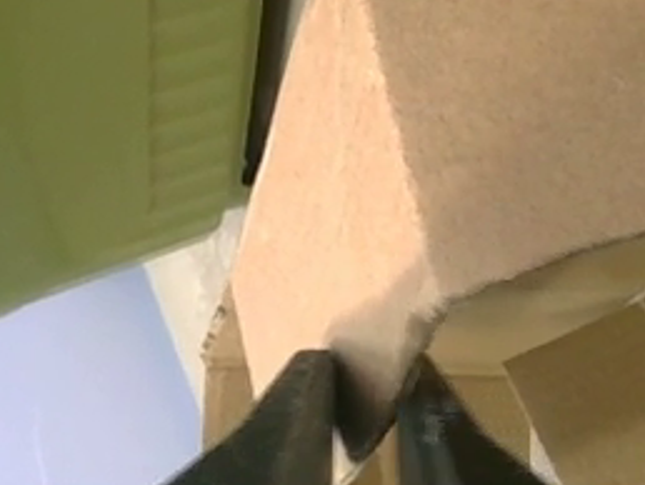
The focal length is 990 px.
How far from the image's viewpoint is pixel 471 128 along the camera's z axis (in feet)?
0.333

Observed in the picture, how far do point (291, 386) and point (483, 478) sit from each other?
3.9 cm

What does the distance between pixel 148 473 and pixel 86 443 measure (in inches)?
1.99

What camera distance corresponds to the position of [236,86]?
1.247 feet

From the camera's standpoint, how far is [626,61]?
0.322 ft

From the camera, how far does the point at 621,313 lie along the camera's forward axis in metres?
0.235

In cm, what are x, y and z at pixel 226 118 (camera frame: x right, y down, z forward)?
(-3.8, -4.9, 39.1)

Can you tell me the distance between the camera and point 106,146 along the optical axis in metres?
0.364

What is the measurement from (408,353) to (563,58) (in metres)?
0.037

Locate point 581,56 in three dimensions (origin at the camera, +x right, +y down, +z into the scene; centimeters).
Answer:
(2.7, -1.9, 10.0)

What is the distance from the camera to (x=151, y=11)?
12.82 inches

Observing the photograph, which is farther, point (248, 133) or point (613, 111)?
point (248, 133)

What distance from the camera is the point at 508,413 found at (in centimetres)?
23.5

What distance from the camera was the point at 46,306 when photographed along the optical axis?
2.498 ft

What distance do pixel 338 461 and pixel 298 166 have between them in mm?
44

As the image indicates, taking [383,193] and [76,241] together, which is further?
[76,241]

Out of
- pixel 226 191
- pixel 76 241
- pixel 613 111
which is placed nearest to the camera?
pixel 613 111

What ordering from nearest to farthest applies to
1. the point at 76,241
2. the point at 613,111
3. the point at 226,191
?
the point at 613,111, the point at 76,241, the point at 226,191

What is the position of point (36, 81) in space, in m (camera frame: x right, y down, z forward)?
(-0.092, -0.052, 0.322)

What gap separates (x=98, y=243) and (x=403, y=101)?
1.043 feet

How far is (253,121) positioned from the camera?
1.430 ft

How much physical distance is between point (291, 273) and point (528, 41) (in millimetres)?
72
